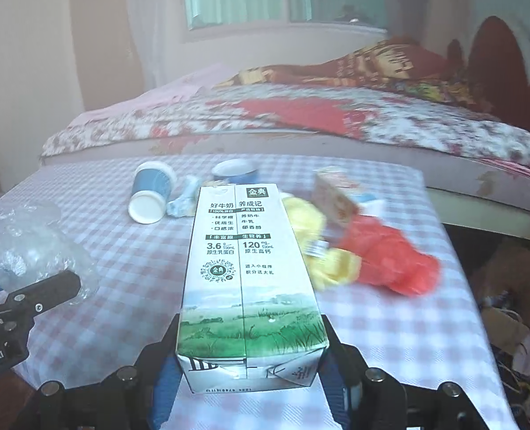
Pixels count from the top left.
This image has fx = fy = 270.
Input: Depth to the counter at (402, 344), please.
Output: around 18.4 cm
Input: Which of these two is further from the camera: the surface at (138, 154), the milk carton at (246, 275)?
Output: the surface at (138, 154)
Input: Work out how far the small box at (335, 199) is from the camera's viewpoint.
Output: around 33.0 cm
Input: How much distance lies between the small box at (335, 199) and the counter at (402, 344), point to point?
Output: around 19.2 cm
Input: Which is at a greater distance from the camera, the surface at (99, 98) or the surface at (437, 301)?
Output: the surface at (99, 98)
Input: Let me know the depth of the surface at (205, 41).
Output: around 180.3 cm
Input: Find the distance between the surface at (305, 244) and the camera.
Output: around 23.9 cm
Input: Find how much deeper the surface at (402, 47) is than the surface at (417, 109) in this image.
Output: around 46.7 cm
